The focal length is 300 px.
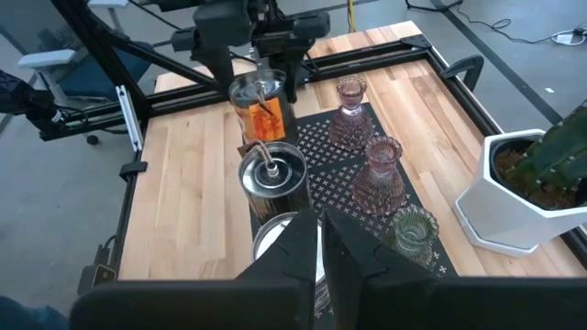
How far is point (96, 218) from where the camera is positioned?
5.411ft

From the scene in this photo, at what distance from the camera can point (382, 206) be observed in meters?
0.362

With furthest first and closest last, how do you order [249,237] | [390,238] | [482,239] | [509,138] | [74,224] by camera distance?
[74,224] → [249,237] → [482,239] → [509,138] → [390,238]

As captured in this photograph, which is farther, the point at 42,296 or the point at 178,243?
the point at 42,296

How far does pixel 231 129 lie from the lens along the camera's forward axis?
69.8 centimetres

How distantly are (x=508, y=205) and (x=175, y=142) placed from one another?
0.646m

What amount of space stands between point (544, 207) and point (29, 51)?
7.291 feet

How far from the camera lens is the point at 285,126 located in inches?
15.23

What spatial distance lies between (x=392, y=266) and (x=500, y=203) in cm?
40.0

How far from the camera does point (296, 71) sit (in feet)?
1.149

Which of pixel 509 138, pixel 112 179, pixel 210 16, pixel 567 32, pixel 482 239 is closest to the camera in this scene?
pixel 210 16

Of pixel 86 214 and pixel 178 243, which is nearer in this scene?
pixel 178 243

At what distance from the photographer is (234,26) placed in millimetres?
275

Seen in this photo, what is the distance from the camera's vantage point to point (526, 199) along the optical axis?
0.374 metres

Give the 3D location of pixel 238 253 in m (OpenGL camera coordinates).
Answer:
(-0.091, -0.150, -0.514)

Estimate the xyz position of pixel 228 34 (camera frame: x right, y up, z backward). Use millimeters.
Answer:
(-59, 127, -283)

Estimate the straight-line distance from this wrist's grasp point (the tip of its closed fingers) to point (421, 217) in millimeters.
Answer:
193

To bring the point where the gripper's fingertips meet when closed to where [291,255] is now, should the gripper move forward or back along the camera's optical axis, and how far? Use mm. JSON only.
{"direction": "back", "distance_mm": 42}

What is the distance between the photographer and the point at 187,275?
0.503 meters

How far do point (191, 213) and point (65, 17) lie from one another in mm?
438

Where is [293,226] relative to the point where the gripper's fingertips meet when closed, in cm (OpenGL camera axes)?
(-1.0, 0.2, 2.6)

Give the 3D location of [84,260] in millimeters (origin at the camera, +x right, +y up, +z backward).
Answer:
(-1051, -480, -1504)

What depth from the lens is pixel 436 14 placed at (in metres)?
2.399

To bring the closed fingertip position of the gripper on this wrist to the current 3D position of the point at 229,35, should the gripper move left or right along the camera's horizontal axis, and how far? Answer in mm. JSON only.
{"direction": "left", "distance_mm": 69}

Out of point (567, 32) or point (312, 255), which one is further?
point (567, 32)

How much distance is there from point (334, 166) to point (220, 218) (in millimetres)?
255

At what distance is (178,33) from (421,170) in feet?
1.520
